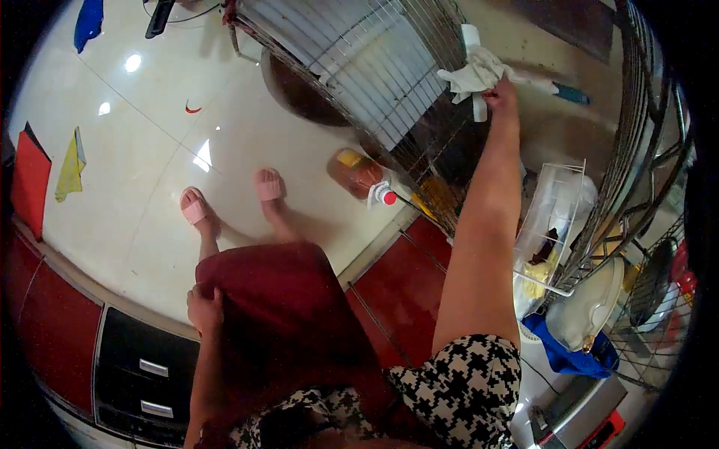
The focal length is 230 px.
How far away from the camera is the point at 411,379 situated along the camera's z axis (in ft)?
0.543

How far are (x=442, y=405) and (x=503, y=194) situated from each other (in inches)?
9.68

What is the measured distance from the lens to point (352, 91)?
1.121 feet

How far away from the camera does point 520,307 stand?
0.253 m

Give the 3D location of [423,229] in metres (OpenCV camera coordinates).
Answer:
(0.377, 0.052, 1.179)

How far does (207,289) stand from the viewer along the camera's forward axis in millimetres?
451

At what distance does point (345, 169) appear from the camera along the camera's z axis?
805 millimetres

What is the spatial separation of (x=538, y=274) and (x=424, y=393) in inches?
8.18

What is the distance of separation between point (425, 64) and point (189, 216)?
2.825 feet

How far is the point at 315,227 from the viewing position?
3.872 feet

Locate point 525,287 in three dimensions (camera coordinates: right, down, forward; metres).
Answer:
(0.246, 0.096, 0.249)

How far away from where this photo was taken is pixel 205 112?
2.003 ft

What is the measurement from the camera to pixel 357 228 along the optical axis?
1.247 metres

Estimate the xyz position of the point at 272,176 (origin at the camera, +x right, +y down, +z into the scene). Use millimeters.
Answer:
(-293, -161, 813)

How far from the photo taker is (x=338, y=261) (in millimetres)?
1274
